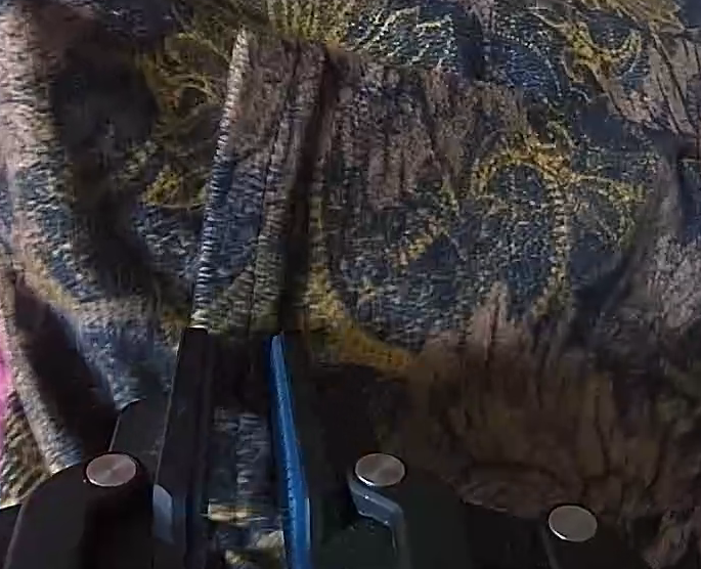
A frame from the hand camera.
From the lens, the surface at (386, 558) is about 7 cm away.
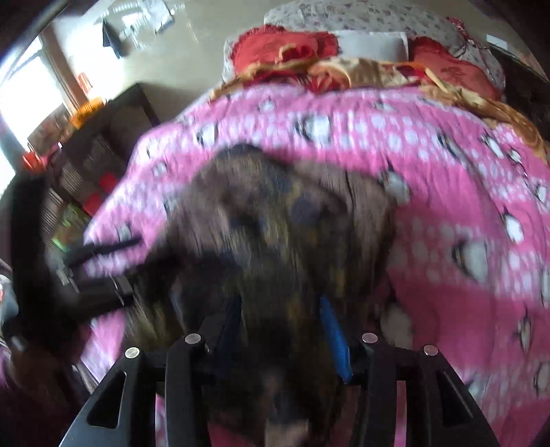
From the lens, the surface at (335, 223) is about 15 cm away.
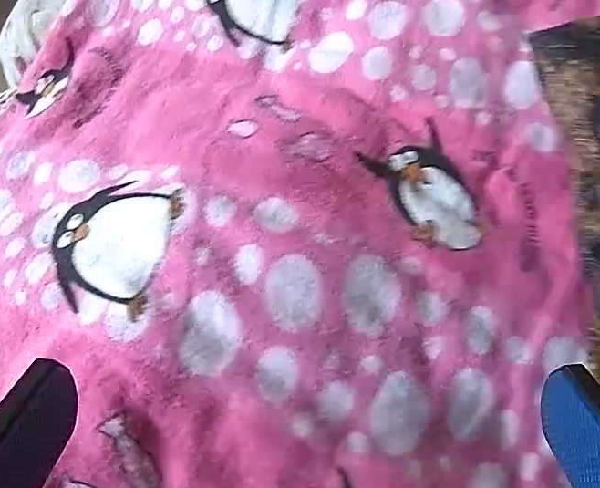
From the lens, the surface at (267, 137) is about 20 cm away.
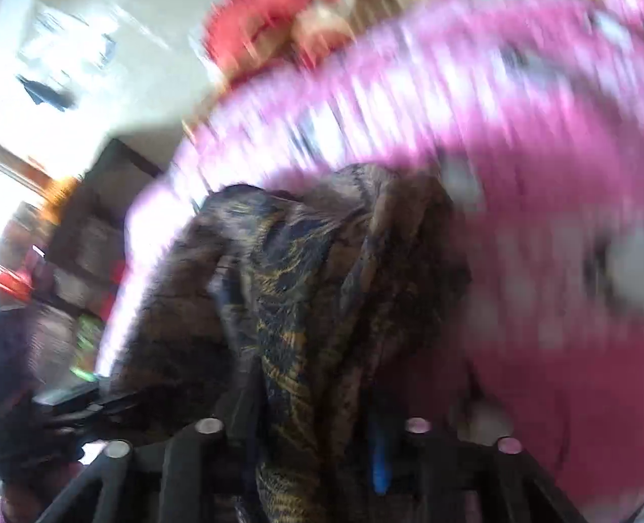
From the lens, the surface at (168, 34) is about 96 cm away.
